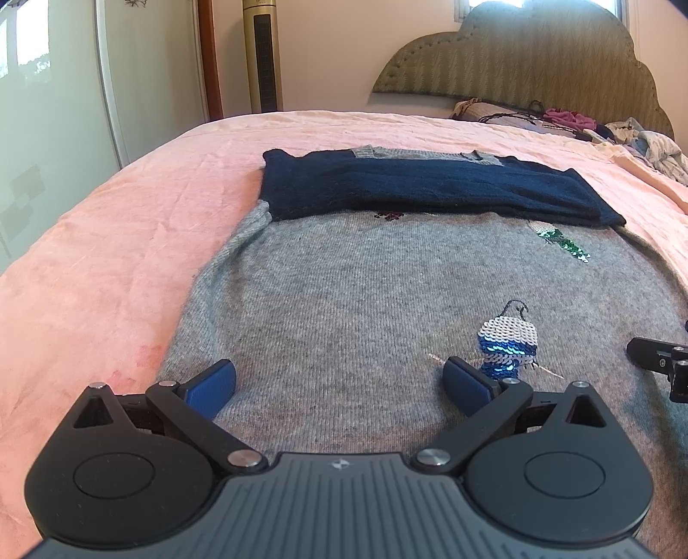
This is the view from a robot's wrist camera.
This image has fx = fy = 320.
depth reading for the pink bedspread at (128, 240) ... 24 cm.
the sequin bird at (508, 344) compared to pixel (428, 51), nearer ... The sequin bird at (508, 344).
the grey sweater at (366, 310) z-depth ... 17 cm.
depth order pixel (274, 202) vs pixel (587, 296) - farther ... Pixel (274, 202).
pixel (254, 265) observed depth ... 19 cm.
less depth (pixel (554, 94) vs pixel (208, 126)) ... Pixel (208, 126).
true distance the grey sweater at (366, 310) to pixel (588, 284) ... 17 cm.
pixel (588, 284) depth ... 18 cm.
